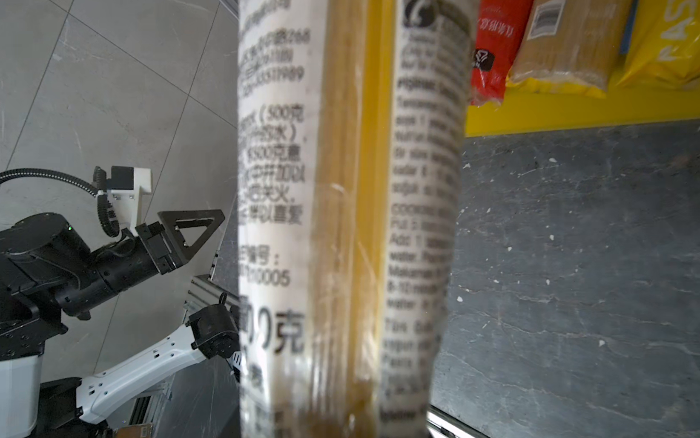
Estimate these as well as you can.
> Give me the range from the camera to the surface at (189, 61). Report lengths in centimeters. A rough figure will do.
74cm
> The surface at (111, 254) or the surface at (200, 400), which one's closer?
the surface at (111, 254)
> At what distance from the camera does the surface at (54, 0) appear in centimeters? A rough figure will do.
53cm
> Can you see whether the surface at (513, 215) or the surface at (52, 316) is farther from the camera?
the surface at (513, 215)
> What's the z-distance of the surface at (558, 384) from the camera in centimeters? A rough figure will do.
36cm
